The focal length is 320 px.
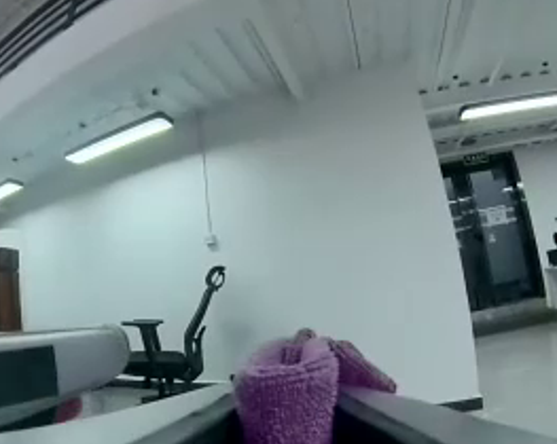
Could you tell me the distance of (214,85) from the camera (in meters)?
2.567

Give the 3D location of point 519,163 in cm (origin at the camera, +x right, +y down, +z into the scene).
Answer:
(344.0, -85.1, 385.5)

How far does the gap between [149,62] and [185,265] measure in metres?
1.665

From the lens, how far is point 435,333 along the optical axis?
2.017m

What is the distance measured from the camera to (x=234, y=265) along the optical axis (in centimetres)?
258.6

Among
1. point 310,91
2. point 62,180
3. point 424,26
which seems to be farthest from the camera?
point 62,180

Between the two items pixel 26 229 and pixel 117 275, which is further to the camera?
pixel 26 229

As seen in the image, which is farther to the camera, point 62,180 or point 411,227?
point 62,180

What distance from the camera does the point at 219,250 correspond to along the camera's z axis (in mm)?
2653

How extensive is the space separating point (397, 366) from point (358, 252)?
872 millimetres

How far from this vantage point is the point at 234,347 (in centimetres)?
248.0

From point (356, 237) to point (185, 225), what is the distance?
4.894 feet

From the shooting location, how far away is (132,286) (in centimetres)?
290.5

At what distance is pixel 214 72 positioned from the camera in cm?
241.0

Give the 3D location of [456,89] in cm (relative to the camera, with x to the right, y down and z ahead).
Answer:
(181.3, -137.4, 288.3)

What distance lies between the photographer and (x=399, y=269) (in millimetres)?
2166

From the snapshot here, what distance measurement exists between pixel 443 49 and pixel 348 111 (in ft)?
3.247

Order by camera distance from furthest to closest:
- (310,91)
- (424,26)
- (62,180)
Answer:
1. (62,180)
2. (310,91)
3. (424,26)

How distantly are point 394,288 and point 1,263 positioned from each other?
8.869 feet

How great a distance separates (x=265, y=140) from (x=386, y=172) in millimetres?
1032

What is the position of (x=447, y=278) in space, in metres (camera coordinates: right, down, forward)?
(1.184, 0.394, 2.050)

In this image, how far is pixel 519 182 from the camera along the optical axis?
12.535 feet

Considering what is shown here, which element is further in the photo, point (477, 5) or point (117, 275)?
point (117, 275)
